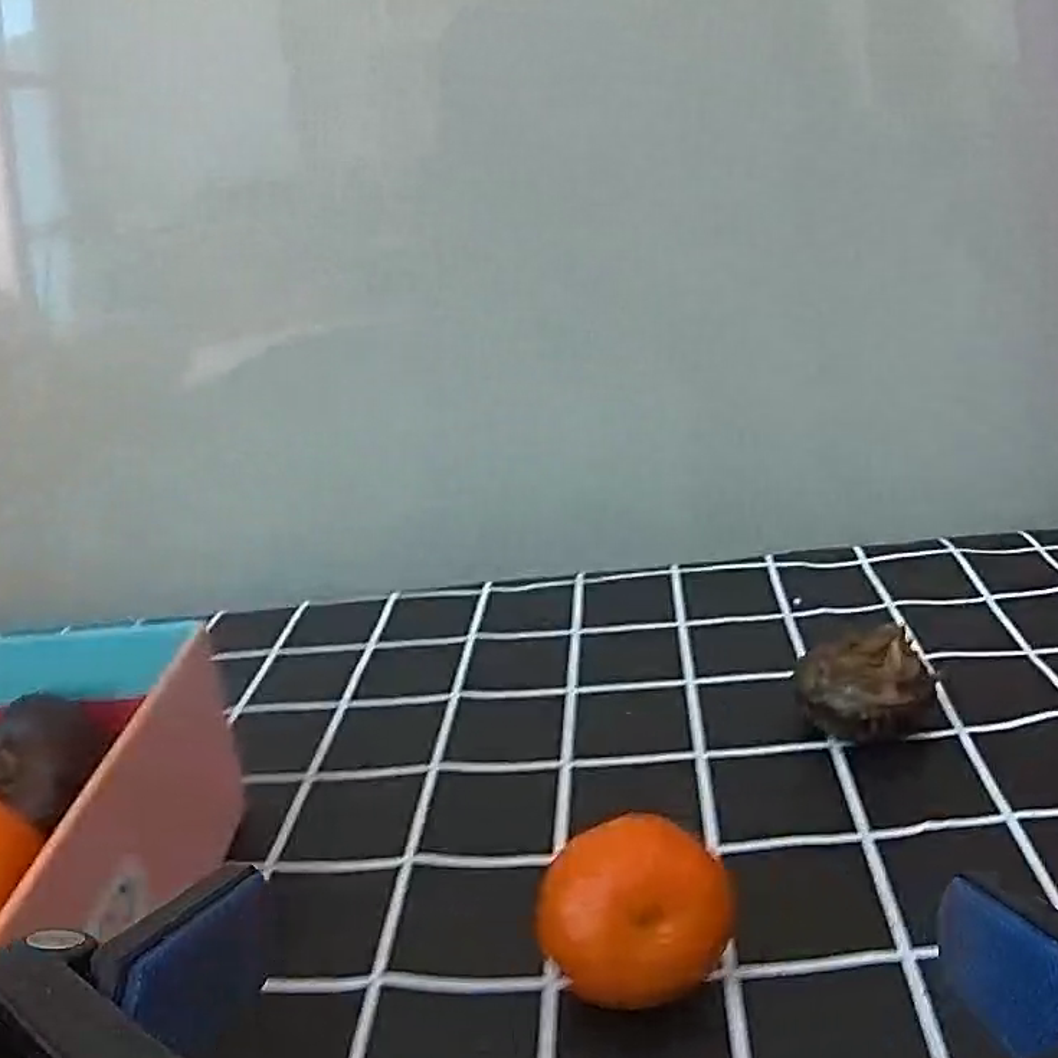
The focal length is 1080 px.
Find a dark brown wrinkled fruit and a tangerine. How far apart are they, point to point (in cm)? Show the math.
Dark brown wrinkled fruit: at (868, 688), depth ≈ 30.1 cm
Tangerine: at (636, 909), depth ≈ 20.6 cm
Difference across the image ≈ 7.8 cm
Depth difference = 30.1 - 20.6 = 9.5 cm
Straight-line distance = √(difference across the image² + depth difference²) = √(7.8² + 9.5²) = 12.3 cm
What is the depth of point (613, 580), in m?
0.445
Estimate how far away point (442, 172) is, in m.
0.431
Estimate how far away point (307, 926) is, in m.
0.251
